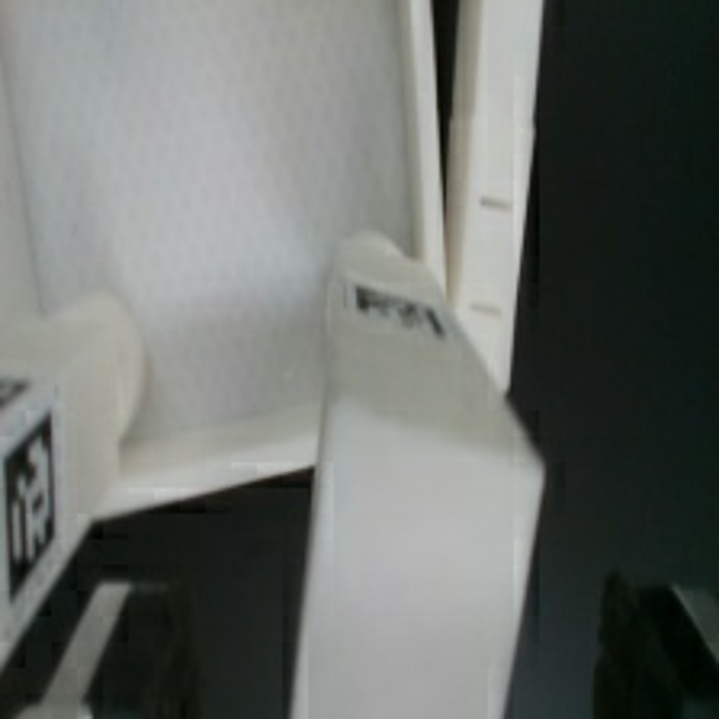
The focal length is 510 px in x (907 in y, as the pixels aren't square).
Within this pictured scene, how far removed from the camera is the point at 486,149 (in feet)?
0.560

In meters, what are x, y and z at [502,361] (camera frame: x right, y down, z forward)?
(0.049, 0.001, 0.180)

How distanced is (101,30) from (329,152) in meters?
0.084

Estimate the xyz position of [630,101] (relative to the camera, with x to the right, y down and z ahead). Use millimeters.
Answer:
(106, -57, 203)

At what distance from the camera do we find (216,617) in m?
0.214

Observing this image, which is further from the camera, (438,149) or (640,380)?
(640,380)

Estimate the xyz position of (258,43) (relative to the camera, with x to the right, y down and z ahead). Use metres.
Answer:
(-0.039, -0.064, 0.186)

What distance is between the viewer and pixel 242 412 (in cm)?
20.2

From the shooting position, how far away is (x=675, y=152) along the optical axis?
20.7 centimetres

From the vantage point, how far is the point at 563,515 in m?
0.222

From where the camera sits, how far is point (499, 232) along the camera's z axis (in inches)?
6.86

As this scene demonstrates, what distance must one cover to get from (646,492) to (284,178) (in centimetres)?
17.4

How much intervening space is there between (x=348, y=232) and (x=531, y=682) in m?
0.142

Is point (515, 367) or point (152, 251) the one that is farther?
point (515, 367)

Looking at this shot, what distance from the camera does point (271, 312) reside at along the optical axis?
0.648 ft

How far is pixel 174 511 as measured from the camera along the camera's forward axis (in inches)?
8.13

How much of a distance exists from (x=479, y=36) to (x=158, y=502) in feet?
0.514

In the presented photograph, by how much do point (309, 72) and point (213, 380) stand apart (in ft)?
0.250

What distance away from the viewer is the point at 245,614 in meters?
0.215

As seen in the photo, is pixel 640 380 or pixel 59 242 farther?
pixel 640 380

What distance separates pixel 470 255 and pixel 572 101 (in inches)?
2.54
